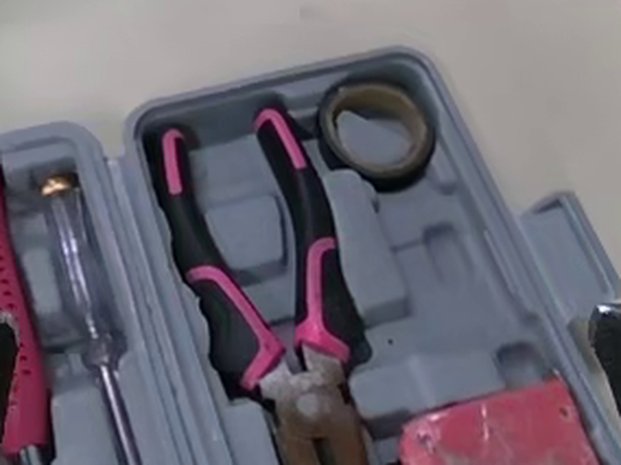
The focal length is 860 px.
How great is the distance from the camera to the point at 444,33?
36.6 centimetres

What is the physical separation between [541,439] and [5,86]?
230 millimetres

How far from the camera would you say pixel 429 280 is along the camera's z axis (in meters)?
0.297

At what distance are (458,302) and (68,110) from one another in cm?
16.1

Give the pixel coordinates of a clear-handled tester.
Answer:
[88, 295]

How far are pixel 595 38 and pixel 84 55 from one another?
213mm

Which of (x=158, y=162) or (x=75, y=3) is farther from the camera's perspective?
(x=75, y=3)

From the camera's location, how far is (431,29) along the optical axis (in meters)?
0.366

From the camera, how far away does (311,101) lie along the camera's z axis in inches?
12.74

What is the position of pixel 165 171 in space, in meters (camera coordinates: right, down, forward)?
(-0.050, -0.021, 0.294)

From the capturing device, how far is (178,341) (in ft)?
0.884

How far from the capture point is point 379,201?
0.312 m

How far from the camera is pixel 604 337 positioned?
0.103 meters

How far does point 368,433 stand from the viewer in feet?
0.877

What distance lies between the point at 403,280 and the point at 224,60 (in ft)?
0.387

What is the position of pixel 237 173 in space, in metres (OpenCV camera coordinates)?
(-0.027, -0.021, 0.311)

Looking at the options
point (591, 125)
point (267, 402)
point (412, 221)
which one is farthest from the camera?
point (591, 125)

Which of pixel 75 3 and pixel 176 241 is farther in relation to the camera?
pixel 75 3
